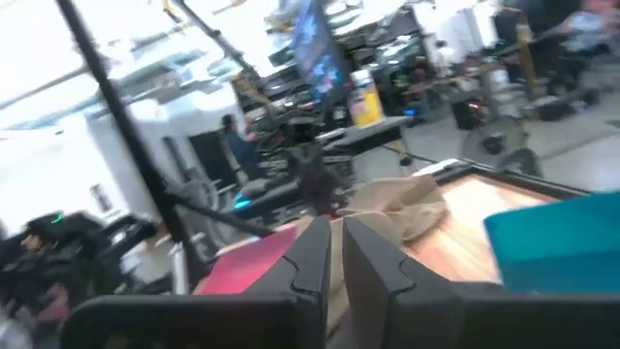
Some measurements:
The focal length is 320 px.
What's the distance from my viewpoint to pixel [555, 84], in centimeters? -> 441.6
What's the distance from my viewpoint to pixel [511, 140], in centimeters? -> 275.9
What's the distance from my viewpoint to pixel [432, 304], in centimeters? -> 5.2
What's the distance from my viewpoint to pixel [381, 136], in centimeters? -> 112.1
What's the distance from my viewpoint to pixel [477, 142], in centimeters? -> 285.5
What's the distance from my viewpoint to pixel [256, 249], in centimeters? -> 65.7
